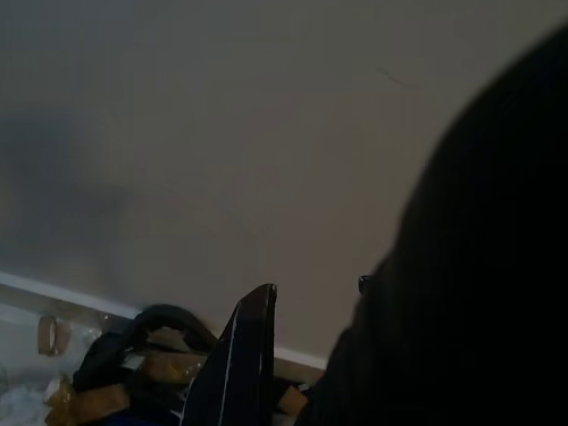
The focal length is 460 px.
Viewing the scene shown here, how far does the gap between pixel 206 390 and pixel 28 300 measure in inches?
22.54

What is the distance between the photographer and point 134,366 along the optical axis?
0.58 meters

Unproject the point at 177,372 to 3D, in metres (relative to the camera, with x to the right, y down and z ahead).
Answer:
(-0.133, 0.199, 0.574)

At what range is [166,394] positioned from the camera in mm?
579

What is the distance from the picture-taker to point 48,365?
0.57 m

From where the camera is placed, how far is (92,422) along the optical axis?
55.3 cm

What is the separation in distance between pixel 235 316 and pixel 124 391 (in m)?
0.55

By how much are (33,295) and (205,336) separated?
21.3 centimetres

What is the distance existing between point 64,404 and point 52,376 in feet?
0.13

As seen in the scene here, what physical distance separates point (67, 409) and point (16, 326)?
13.0cm

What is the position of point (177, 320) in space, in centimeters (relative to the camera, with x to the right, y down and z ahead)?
(-12.3, 12.4, 52.9)

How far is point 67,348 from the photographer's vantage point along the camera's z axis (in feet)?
1.93

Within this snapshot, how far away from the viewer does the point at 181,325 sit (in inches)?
21.00

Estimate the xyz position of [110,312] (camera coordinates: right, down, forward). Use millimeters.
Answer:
(-210, 121, 553)

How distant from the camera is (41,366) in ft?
1.87

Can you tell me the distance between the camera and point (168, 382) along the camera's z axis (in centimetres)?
58.4

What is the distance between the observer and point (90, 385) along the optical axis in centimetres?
55.9
